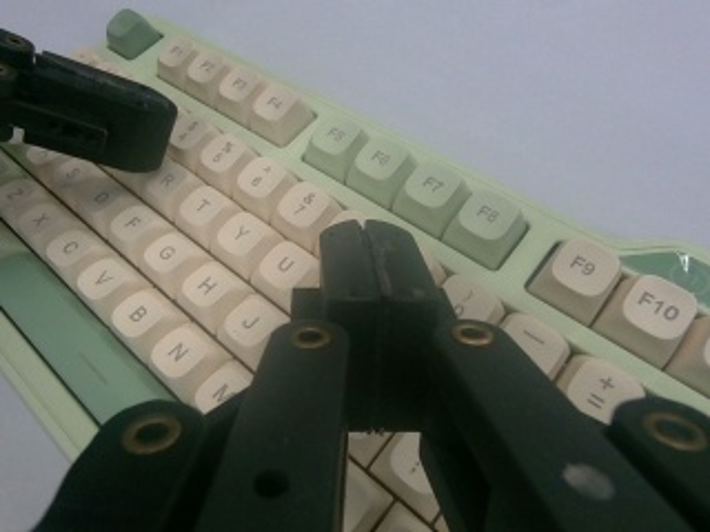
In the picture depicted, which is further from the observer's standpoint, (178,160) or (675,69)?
(675,69)

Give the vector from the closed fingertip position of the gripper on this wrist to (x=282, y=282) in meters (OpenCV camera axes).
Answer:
(-0.023, -0.002, 0.025)

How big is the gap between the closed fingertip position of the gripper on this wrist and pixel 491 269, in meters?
0.05

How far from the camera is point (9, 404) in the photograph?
15.3 centimetres

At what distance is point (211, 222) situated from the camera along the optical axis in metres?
0.15

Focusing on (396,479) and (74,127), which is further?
(74,127)

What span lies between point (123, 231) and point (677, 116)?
22.6 cm

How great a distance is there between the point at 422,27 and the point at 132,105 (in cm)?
17.5

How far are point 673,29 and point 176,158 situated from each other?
24.4 centimetres

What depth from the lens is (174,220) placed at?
15.8 centimetres

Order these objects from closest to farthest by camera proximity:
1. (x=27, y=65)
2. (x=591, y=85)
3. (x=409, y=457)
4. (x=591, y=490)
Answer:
(x=591, y=490), (x=409, y=457), (x=27, y=65), (x=591, y=85)

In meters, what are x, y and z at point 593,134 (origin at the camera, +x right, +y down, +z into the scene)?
(0.100, -0.056, 0.208)

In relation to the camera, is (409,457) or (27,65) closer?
(409,457)

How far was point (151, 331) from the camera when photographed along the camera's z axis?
132mm

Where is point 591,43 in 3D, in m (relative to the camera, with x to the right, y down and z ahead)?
(0.115, -0.109, 0.241)

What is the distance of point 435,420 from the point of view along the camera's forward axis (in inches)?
2.95

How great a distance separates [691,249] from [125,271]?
16.4 cm

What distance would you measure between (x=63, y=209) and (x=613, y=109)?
0.23m

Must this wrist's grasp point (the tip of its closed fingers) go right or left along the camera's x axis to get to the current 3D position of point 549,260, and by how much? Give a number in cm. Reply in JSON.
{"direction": "right", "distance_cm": 5.1}

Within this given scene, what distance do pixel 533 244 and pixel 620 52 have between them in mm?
154

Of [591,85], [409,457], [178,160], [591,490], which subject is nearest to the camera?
[591,490]

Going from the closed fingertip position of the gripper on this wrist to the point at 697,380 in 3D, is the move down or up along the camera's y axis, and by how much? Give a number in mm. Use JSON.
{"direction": "down", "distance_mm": 20}

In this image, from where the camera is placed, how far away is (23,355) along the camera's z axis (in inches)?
5.46

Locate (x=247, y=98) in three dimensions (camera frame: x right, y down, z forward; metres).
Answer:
(-0.039, -0.061, 0.174)

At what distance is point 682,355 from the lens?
0.12 metres

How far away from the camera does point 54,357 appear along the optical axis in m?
0.13

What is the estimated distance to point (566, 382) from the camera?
0.384 ft
